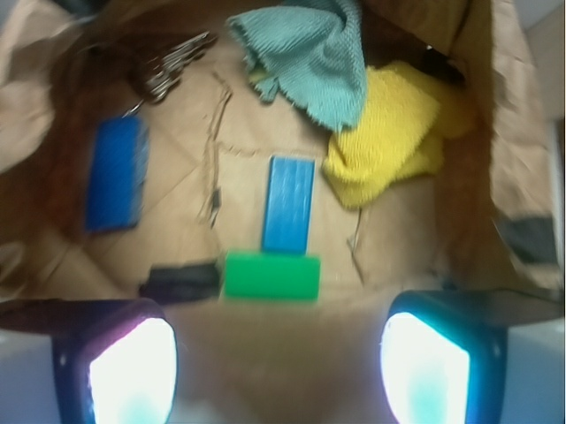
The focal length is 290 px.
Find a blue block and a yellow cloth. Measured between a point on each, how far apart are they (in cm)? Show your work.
Blue block: at (289, 203), depth ≈ 18.9 cm
Yellow cloth: at (385, 132), depth ≈ 16.9 cm
Offset in the image plane ≈ 6.8 cm
Depth offset = 18.9 − 16.9 = 2.0 cm
Distance = √(offset in the image plane² + depth offset²) = √(6.8² + 2.0²) = 7.1 cm
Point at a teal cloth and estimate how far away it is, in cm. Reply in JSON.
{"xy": [309, 53], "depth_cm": 17.5}
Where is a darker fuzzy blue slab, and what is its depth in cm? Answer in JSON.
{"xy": [116, 173], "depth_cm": 18.0}
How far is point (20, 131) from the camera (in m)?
0.098
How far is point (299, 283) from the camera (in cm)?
18.5
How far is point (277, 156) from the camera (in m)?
0.189
